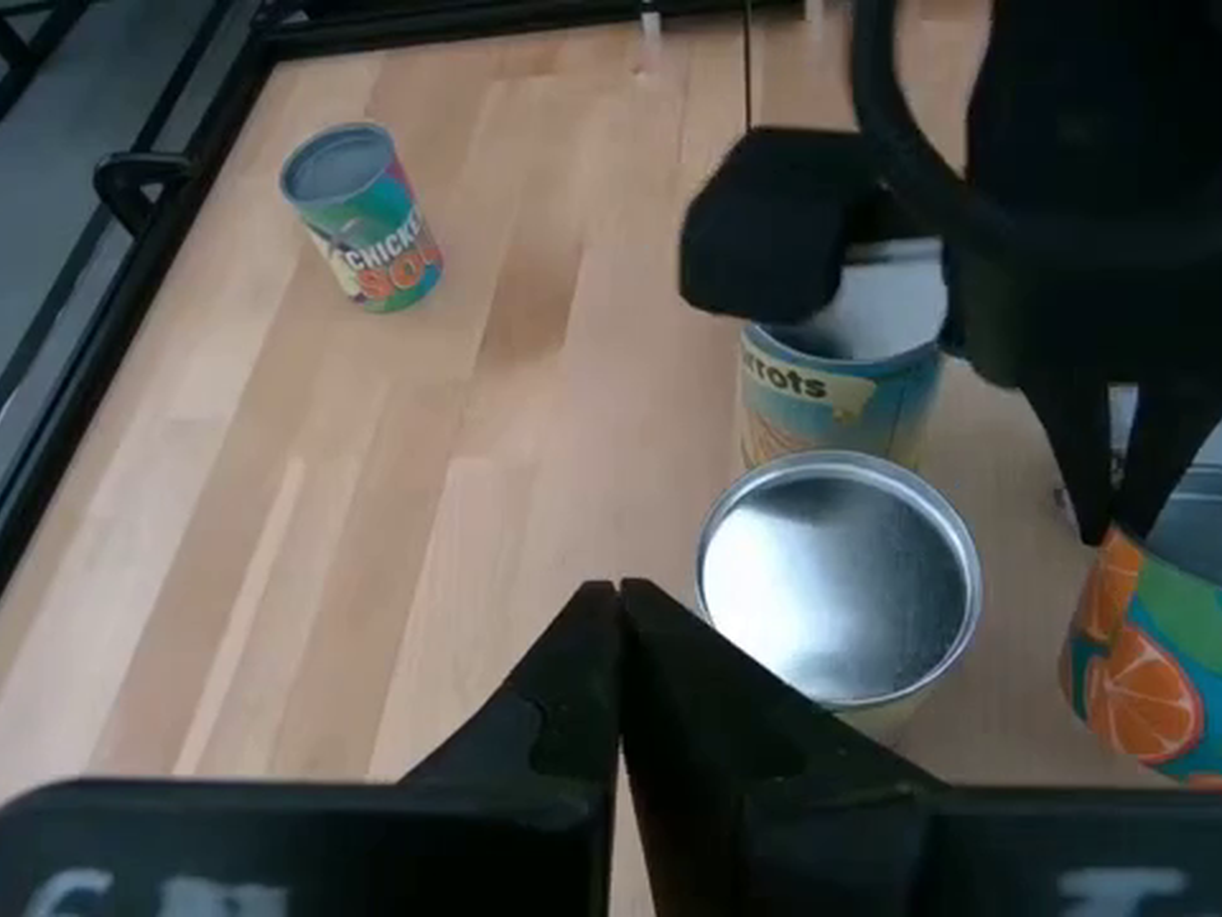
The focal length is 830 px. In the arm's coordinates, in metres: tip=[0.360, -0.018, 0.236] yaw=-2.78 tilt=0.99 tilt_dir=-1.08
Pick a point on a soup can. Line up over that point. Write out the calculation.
Soup can: at (342, 179)
Where the gripper would land: (693, 899)
Gap right in the picture: about -0.143 m
Gap up in the picture: about 0.340 m
Picture right, in the arm's axes = (cos(yaw), sin(yaw)) = (cos(-2.78), sin(-2.78)) = (-0.935, -0.354)
Picture up, in the arm's axes = (-sin(yaw), cos(yaw)) = (0.354, -0.935)
Move = gap right * picture right + gap up * picture up = -0.143 * (-0.935, -0.354) + 0.340 * (0.354, -0.935) = (0.254, -0.267) m
Goal = tip + move = (0.360, -0.018) + (0.254, -0.267) = (0.614, -0.285) m
Distance to move = sqrt(0.254^2 + (-0.267)^2) = 0.369 m
Lined up before the move (within 0.02 m)? 0.369 >= 0.02, so no
